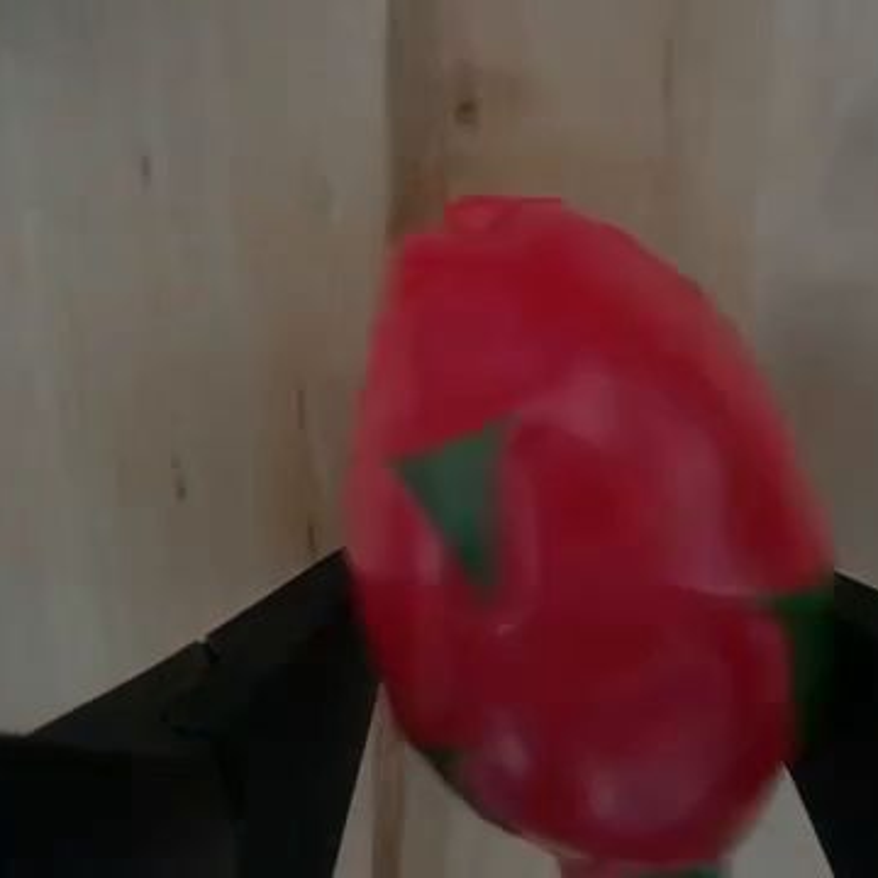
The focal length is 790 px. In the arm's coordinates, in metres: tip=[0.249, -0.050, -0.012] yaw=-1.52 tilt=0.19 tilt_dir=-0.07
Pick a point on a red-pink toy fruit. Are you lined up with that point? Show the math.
Red-pink toy fruit: at (574, 528)
Going straight down, the gripper lands at: (562, 584)
Error right in the image ≈ -0.004 m
Error up in the image ≈ 0.018 m
Image right, in the arm's axes = (cos(yaw), sin(yaw)) = (cos(-1.52), sin(-1.52)) = (0.051, -0.999)
Image up, in the arm's axes = (-sin(yaw), cos(yaw)) = (0.999, 0.051)
Move = error right × image right + error up × image up = -0.004 × (0.051, -0.999) + 0.018 × (0.999, 0.051) = (0.018, 0.005) m
New position = tip + move = (0.249, -0.050) + (0.018, 0.005) = (0.267, -0.045) m
Distance to move = √(0.018² + 0.005²) = 0.019 m
Lined up (within 0.02 m)? 0.019 < 0.02, so yes
